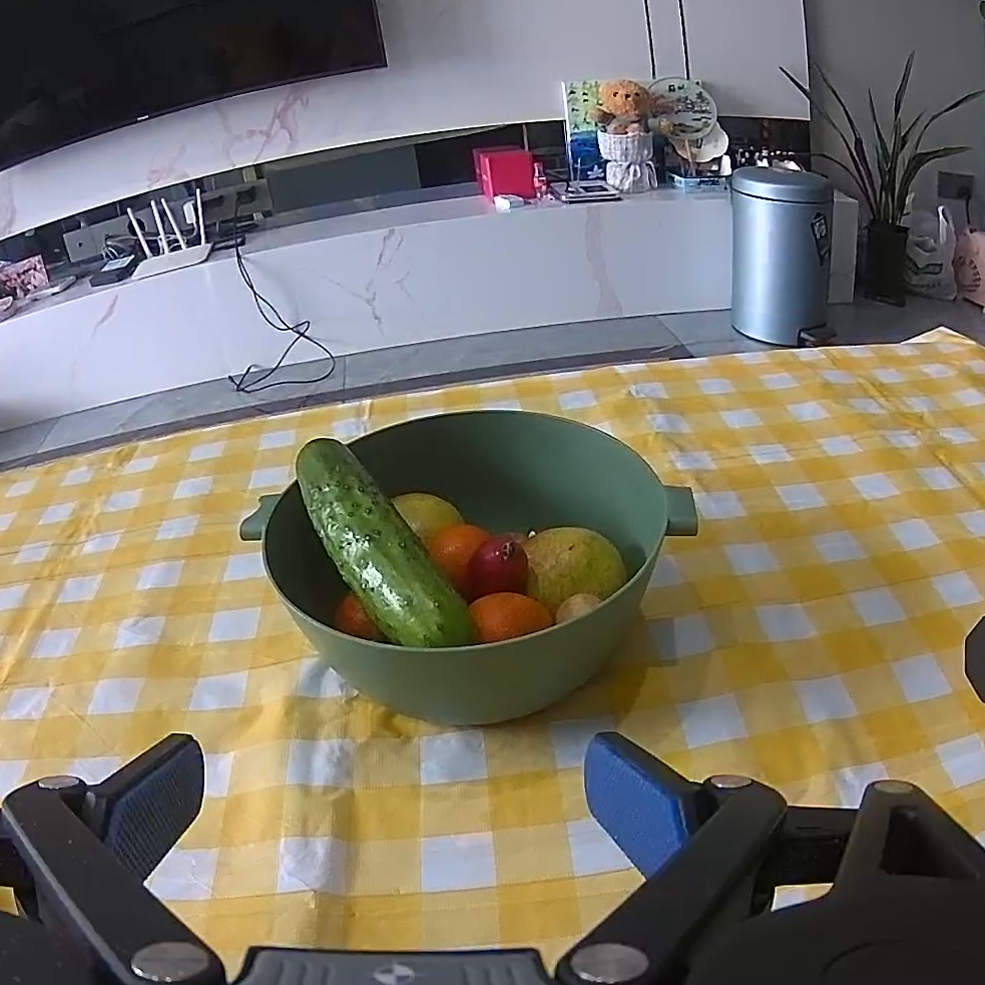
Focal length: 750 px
Q: Report the depth value at the small red fruit at (497, 569).
(A) 57.5 centimeters
(B) 34.0 centimeters
(C) 20.1 centimeters
A: B
Q: Test: the cucumber at (369, 542) width greater than 9 centimeters?
(A) Yes
(B) No
A: B
Q: Can you tell me whether the cucumber at (369, 542) or the bowl at (514, 470) is closer to the camera?
(A) the cucumber
(B) the bowl
A: A
Q: Judging from the image, how far is the bowl at (514, 470) from the small red fruit at (497, 569)?
(A) 5.7 centimeters
(B) 11.3 centimeters
A: B
